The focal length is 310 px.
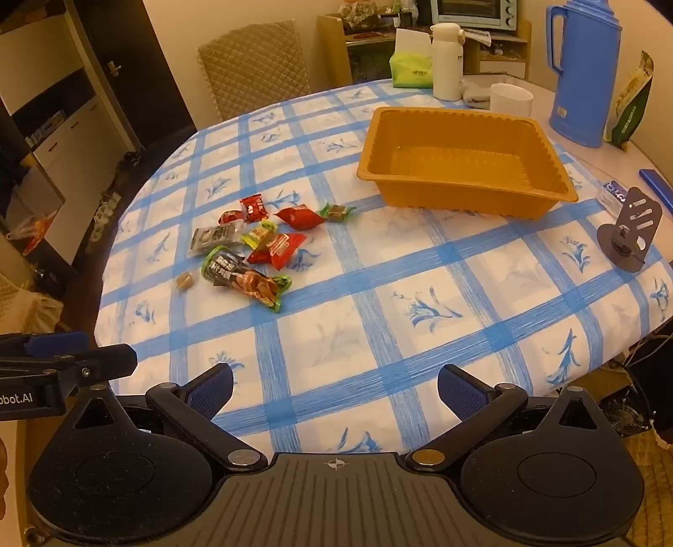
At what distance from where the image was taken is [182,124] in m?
2.62

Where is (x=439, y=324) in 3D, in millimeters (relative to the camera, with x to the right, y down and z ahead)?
(103, 33, 302)

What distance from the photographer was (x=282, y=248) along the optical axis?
1.158 ft

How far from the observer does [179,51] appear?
101.8cm

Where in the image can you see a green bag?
[631,101]

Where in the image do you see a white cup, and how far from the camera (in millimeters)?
(511,99), 413 millimeters

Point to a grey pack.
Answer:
[213, 238]

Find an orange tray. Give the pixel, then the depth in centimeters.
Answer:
[463, 162], 44.1 centimeters

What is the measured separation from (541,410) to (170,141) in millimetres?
3395

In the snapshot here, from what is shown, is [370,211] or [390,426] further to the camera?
[370,211]

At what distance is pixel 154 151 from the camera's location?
2.53m

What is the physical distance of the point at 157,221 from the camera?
497 millimetres

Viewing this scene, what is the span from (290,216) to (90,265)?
2061 millimetres

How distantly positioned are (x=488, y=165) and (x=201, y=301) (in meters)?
0.47

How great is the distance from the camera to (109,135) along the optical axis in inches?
84.96

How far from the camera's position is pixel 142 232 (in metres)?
0.49

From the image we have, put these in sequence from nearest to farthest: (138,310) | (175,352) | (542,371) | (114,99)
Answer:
(542,371), (175,352), (138,310), (114,99)

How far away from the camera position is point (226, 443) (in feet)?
0.20

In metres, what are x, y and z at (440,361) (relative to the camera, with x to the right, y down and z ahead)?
(0.097, 0.066, 0.280)

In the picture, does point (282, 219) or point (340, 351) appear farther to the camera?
point (282, 219)

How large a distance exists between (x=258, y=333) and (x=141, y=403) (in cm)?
25.4

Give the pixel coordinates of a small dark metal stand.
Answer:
(629, 234)

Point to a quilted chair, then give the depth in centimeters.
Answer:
(253, 67), 104.8 centimeters
